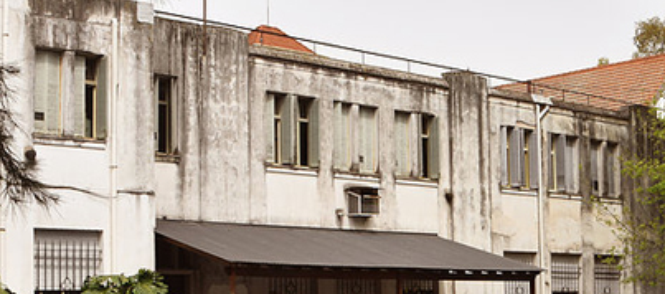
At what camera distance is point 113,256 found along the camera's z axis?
103ft

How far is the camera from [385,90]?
3868cm

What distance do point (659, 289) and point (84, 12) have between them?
23554mm

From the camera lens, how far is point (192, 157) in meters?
33.7

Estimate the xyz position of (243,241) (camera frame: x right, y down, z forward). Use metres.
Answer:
(-2.06, 2.19, 32.40)

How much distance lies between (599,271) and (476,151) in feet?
23.6

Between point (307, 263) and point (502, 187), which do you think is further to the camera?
point (502, 187)

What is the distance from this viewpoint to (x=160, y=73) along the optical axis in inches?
1305

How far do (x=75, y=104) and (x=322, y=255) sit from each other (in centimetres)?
665

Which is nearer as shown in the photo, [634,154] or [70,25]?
[70,25]

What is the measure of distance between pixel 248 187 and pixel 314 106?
318 centimetres

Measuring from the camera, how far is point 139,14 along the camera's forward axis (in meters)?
32.7

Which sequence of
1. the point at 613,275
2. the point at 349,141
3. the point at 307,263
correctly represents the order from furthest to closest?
the point at 613,275 → the point at 349,141 → the point at 307,263

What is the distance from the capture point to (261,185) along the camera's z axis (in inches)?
1390

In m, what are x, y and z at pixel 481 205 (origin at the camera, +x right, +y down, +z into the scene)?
(4.37, 1.72, 41.05)

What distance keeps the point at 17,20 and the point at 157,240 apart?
6140 mm

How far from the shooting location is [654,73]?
169 feet

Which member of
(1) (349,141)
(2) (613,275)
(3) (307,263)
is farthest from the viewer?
(2) (613,275)

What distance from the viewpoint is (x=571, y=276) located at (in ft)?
144

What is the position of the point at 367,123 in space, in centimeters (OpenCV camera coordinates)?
(95, -65, 3836)

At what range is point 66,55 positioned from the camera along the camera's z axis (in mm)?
31499

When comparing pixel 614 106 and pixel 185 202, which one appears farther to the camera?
pixel 614 106

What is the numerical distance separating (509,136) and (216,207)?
460 inches
